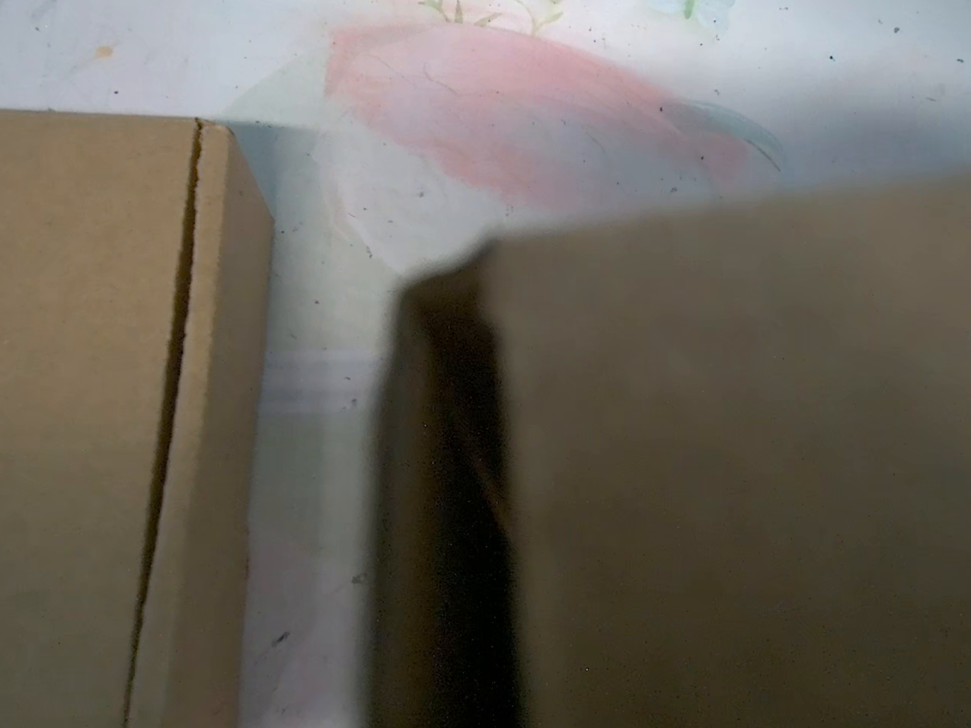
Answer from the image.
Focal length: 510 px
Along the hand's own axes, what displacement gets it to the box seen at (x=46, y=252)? 10.5 centimeters to the left; 5.8 centimeters up; 5.1 centimeters forward.
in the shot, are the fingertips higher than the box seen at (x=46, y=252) No.
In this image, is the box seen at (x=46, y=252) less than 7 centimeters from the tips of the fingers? No.
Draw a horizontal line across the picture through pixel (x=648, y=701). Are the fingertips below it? No.
